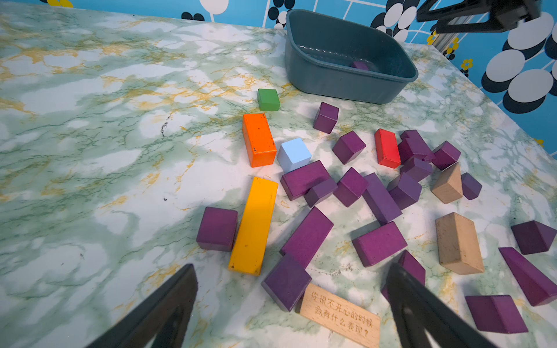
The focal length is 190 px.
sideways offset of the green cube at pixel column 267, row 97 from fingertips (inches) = left: 1.2
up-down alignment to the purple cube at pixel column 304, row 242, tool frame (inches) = down: 2.8
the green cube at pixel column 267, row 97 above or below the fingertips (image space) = above
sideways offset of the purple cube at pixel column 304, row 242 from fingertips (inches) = right: 0.7
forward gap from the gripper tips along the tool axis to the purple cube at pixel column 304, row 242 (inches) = 3.3
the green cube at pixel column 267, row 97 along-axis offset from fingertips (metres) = 0.249
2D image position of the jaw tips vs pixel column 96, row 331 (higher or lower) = higher
